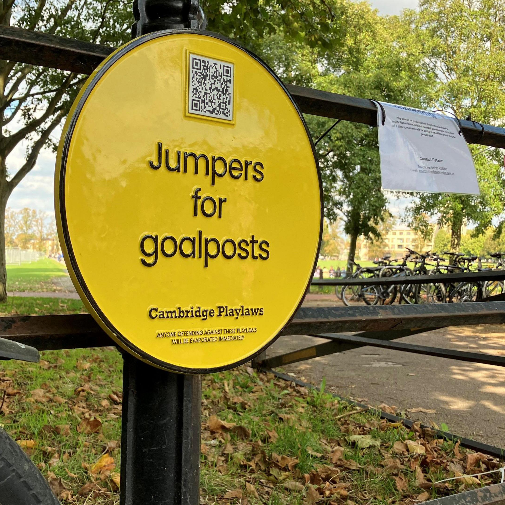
How far is the yellow oval sign from where the picture was taken? Use mm.

939

Depth to the black sign border, please. Use mm.

854

The spot at (255, 178) closer than 2000 mm to the lens?

yes

